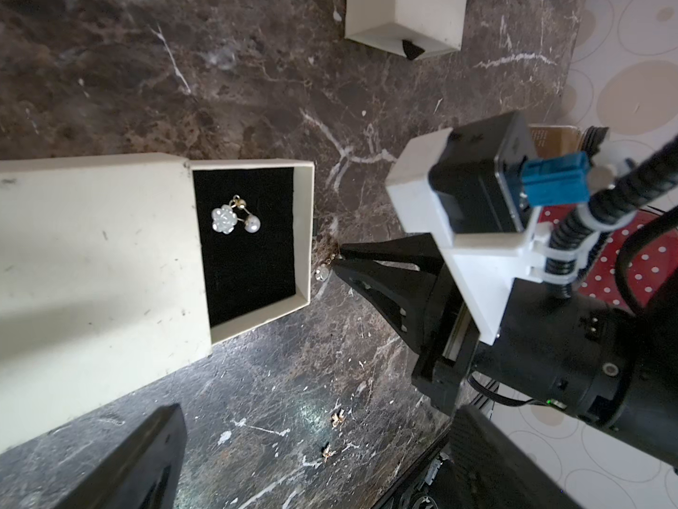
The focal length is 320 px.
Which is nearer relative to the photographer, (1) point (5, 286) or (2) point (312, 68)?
(1) point (5, 286)

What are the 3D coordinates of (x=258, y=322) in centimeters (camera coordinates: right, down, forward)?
(-4.2, 3.2, 16.0)

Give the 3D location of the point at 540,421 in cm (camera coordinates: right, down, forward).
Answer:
(42.5, 33.0, 72.1)

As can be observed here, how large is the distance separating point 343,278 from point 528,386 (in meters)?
0.119

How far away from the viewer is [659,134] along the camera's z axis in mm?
541

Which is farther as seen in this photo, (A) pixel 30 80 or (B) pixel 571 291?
(B) pixel 571 291

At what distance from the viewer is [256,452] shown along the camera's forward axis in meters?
0.229

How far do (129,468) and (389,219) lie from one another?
238mm

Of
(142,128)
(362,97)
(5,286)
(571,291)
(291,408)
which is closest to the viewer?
(5,286)

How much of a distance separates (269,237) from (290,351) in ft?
0.319

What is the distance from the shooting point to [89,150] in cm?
11.5

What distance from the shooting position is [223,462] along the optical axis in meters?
0.208

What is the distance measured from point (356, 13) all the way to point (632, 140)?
610mm

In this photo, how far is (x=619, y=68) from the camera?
0.558m

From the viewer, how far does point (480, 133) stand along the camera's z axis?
0.378ft

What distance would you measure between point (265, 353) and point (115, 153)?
140 millimetres

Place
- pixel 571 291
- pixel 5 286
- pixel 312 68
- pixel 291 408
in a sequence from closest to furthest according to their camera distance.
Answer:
pixel 5 286, pixel 571 291, pixel 312 68, pixel 291 408

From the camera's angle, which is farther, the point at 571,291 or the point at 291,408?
the point at 291,408

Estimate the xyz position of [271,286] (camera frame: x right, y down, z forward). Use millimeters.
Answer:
(-37, 16, 172)

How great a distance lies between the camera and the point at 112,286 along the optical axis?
10.1 cm

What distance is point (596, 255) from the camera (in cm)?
13.9

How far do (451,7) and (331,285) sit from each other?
18.9 centimetres

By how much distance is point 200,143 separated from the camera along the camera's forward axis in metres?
0.145
